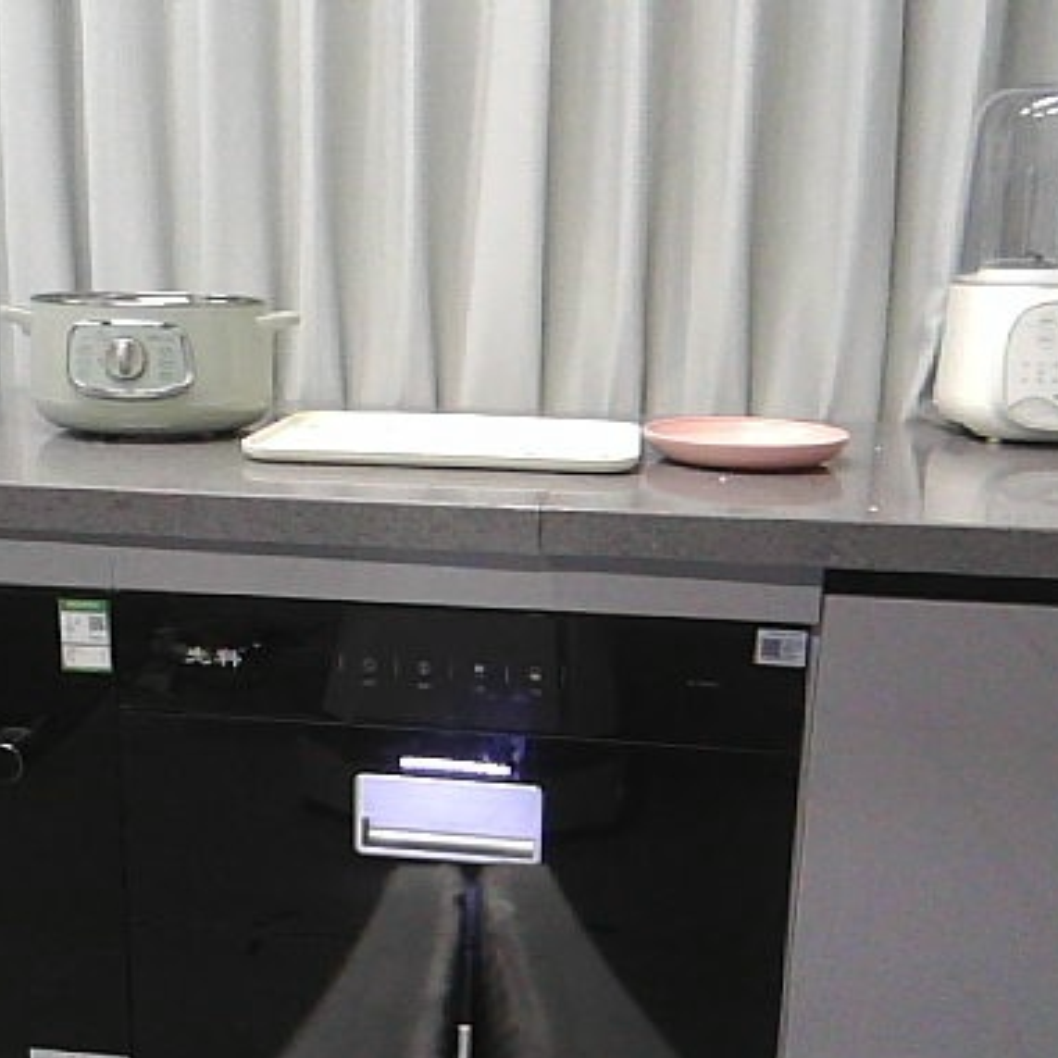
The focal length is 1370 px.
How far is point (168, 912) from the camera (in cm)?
126.7
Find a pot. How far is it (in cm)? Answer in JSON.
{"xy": [126, 362], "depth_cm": 133.0}
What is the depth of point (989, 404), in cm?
146.8
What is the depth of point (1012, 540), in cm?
106.4
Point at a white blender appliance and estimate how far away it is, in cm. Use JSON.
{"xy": [1051, 312], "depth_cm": 141.2}
